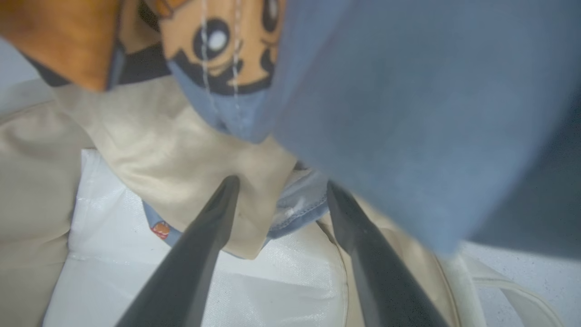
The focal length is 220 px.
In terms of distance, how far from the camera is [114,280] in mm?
215

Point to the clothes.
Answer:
(408,113)

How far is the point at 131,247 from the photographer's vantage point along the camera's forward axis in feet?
0.723

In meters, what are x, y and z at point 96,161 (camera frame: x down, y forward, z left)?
(0.003, 0.201, 0.177)

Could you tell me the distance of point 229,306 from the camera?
22.1cm

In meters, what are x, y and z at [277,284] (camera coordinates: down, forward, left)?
(0.130, 0.230, 0.011)

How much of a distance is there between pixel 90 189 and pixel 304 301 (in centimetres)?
23.0

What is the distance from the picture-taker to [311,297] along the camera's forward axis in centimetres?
20.6

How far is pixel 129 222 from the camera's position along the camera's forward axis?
215 mm

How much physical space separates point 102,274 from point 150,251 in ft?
0.167

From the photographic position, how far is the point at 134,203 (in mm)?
211

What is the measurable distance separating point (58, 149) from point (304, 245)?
0.232 meters

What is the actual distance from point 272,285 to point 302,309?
0.038 meters

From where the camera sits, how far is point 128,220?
21.4 centimetres

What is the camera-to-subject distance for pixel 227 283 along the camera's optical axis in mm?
228
